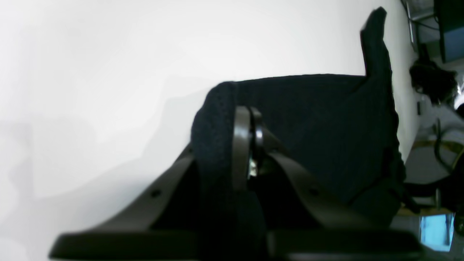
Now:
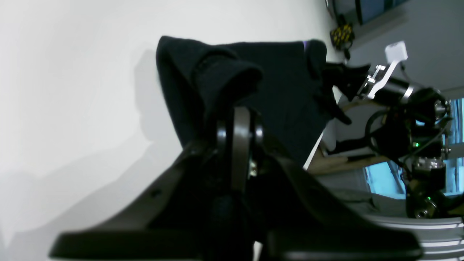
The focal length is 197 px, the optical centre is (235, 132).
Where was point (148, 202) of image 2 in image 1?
on the gripper
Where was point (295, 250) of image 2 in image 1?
on the gripper
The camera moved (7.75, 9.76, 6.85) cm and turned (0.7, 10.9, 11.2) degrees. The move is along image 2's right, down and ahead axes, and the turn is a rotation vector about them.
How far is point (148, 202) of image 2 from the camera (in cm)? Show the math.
In image 1: it moves with the camera, so can't triangulate
Estimated depth ≈ 5.9 cm
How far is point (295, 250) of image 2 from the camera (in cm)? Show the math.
In image 1: it moves with the camera, so can't triangulate
Estimated depth ≈ 3.8 cm
